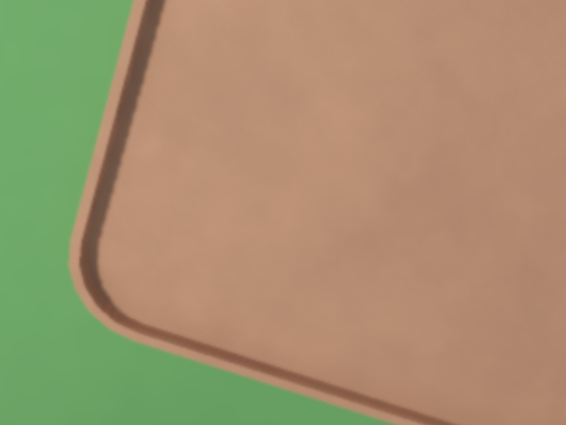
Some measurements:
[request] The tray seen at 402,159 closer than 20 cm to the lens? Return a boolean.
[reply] False
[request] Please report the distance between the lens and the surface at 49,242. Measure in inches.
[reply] Approx. 15.9 in.
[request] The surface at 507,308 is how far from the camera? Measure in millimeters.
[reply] Approx. 385 mm.
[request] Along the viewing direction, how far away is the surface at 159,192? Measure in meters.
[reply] Approx. 0.386 m.
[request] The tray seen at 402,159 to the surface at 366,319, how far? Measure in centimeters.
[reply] Approx. 8.4 cm.
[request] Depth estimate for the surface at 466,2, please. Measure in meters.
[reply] Approx. 0.339 m.
